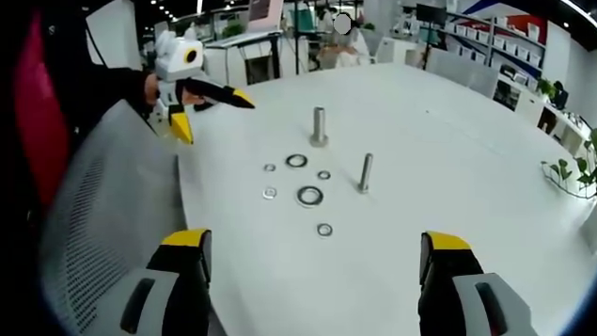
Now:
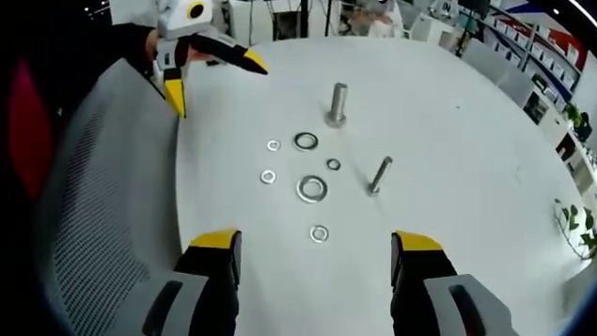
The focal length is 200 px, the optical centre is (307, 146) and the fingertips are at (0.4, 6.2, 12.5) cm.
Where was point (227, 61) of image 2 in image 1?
[218, 100]
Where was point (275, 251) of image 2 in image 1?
[288, 251]
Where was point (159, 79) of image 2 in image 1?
[164, 114]
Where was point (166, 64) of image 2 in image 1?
[170, 101]
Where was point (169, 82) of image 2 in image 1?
[175, 115]
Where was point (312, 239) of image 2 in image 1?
[318, 236]
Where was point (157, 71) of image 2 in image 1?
[162, 107]
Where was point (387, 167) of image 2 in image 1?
[370, 162]
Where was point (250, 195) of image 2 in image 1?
[257, 209]
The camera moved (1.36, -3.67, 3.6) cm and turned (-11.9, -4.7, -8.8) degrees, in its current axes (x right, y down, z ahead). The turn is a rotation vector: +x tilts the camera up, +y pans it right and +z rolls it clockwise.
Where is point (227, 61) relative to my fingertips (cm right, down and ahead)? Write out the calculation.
Same point in image 1: (218, 100)
Lens distortion: too large to triangulate
Depth by eye ≈ 26.6 cm
Right of the camera ≈ -12.3 cm
Down from the camera ≈ -12.9 cm
From the fingertips = (right, down, depth) - fingertips = (-12.3, -12.9, 26.6) - (0.4, 6.2, 12.5) = (-12.7, -19.1, 14.1) cm
Would closing now pinch that exact spot? no
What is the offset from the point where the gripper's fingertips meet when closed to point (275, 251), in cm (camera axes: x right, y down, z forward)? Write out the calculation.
Same point in image 1: (288, 251)
Lens distortion: noticeable, but triangulation still works here
Without the rotation = (288, 251) rotated by (11.9, 4.7, 8.8) degrees = (294, 200)
Shift in y = 200 - 251 = -51 px
Pixels from centre = 200 - 146 = 54 px
Depth = (focal length · move down - pixels from centre · move ahead) / shift = (200 · (-3.67) - 54 · 3.6) / (-51) = (-734 - 194.4) / (-51) = -928.4 / (-51) = 18.2 cm
Right of the camera ≈ -3.3 cm
Down from the camera ≈ 10.7 cm
From the fingertips = (right, down, depth) - fingertips = (-3.3, 10.7, 18.2) - (0.4, 6.2, 12.5) = (-3.7, 4.5, 5.7) cm
Would closing now pinch that exact spot? no
